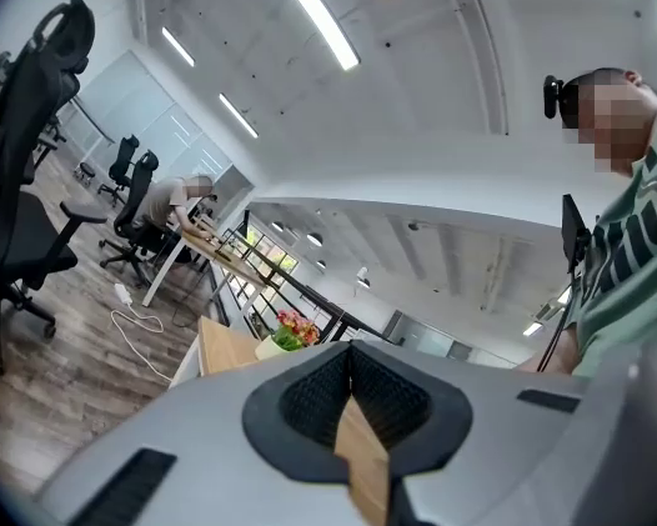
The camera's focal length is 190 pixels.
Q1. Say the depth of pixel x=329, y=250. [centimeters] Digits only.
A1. 839.5

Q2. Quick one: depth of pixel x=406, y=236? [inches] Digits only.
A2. 194.6

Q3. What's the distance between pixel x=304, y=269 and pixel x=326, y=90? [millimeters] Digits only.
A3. 6615

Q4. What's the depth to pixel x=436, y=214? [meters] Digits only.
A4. 1.491

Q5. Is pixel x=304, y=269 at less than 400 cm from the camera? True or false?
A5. false

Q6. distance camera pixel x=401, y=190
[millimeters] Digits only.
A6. 1807

